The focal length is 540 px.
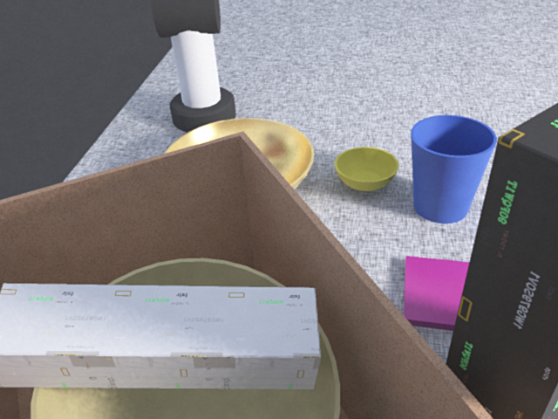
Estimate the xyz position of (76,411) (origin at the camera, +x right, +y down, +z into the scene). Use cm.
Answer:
(-13.5, 13.4, 35.4)

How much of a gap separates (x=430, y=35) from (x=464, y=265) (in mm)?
663

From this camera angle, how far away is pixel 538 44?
1.009m

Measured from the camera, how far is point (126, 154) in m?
0.781

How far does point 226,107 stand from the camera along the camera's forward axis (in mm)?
811

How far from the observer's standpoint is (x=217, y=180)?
489 mm

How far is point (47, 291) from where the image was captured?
32.1 centimetres

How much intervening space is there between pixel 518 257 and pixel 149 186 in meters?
0.319

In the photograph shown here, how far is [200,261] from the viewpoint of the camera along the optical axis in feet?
1.296

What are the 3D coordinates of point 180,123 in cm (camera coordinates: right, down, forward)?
(-15.0, -13.1, 81.3)

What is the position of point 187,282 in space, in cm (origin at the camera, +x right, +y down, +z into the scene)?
(-7.0, 5.5, 40.6)

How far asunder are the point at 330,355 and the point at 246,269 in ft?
0.289

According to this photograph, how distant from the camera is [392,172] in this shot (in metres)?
0.680

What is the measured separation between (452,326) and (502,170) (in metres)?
0.321

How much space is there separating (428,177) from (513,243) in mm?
371

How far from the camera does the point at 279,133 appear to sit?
735mm

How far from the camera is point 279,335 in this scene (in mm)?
310
